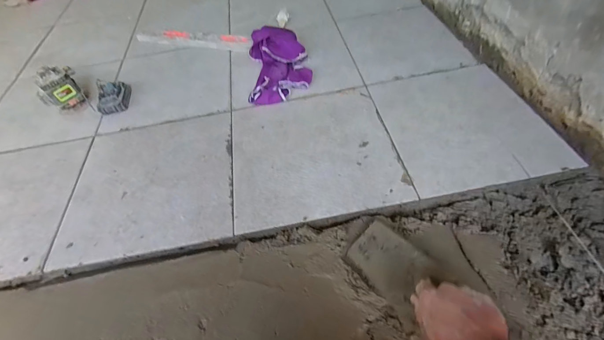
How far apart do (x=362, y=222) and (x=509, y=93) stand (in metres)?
0.57

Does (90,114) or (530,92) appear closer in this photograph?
(530,92)

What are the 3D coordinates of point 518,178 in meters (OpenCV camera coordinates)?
(0.466, 0.018, 0.633)

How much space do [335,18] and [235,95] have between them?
0.55 meters

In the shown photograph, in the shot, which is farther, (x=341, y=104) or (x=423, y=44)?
(x=423, y=44)

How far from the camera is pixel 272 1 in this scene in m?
1.28

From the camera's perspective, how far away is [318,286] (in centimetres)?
53.3

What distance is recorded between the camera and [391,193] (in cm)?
64.3

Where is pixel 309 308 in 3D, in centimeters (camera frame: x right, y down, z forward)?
(1.3, 24.2, 51.5)

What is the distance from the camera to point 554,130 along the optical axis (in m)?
0.71

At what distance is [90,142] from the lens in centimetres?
84.9

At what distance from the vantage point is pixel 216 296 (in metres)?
0.55

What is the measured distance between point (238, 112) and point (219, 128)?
8.6cm

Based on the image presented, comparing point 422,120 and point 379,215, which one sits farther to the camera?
point 422,120

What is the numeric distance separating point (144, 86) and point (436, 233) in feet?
3.09

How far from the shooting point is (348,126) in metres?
0.78

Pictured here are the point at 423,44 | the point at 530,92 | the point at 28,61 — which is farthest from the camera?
the point at 28,61

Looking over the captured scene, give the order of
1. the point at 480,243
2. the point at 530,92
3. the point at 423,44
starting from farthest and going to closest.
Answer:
the point at 423,44 > the point at 530,92 > the point at 480,243

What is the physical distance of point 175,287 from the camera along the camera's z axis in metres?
0.57

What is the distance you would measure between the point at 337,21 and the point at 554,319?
1.10 metres

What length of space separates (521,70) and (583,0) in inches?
8.43

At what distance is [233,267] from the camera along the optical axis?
1.895 feet

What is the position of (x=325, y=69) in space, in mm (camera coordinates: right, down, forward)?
(74, -323, 945)
